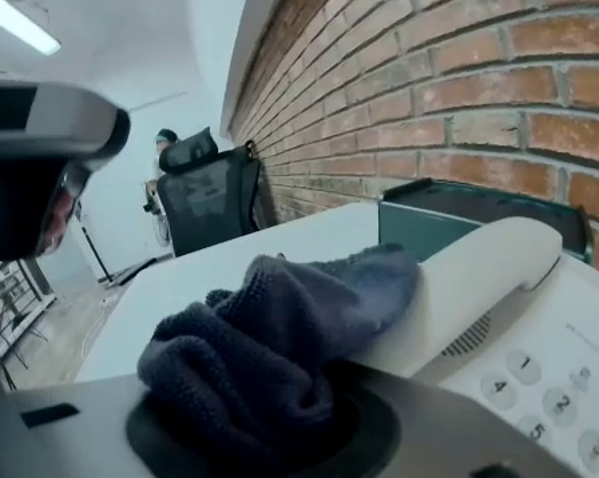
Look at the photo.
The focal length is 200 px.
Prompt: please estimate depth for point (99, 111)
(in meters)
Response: about 0.051 m

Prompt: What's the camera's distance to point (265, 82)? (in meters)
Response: about 0.861 m

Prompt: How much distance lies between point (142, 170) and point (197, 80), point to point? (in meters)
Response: about 1.426 m

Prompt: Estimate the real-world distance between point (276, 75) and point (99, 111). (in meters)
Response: about 0.951 m

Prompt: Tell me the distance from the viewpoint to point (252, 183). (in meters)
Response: about 1.366 m

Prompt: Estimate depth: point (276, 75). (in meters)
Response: about 0.744 m

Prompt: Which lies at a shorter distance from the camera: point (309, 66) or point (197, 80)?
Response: point (309, 66)

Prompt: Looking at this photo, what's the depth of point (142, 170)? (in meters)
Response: about 2.168 m

